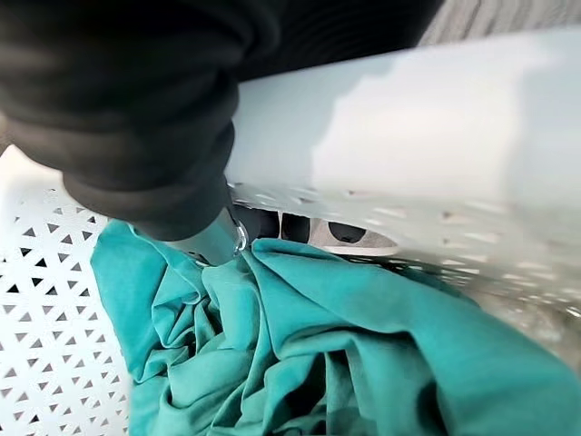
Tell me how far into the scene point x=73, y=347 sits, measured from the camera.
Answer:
17.7 centimetres
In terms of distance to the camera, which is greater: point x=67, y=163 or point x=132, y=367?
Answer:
point x=132, y=367
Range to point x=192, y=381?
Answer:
13.0 centimetres
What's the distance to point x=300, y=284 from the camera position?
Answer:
9.4 centimetres
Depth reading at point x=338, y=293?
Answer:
8.9 centimetres
